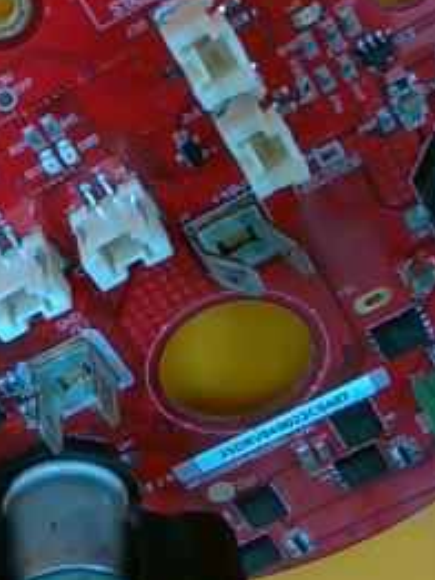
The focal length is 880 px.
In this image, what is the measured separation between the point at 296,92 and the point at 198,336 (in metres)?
0.033

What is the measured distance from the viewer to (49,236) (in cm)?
9.0

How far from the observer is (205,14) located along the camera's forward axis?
7.8 cm

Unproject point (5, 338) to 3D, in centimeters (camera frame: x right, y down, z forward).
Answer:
(-2.1, 0.5, 8.8)

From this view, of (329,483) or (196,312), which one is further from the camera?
(329,483)

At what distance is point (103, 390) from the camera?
10.1 centimetres

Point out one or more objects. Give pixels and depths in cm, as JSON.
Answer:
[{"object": "round red circuit board", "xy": [187, 216], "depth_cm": 9.2}]

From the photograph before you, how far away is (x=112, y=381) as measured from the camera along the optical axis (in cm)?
10.3

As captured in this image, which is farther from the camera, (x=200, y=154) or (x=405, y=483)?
(x=405, y=483)

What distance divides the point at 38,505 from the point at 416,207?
53 mm

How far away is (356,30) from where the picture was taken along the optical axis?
0.277 ft

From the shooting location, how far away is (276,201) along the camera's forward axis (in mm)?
94

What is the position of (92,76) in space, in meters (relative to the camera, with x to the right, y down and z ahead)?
(-0.012, -0.020, 0.081)

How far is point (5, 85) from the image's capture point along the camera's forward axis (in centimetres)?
8.0

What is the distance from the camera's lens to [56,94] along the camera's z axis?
8.2 centimetres

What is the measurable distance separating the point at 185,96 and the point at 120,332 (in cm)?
2.9
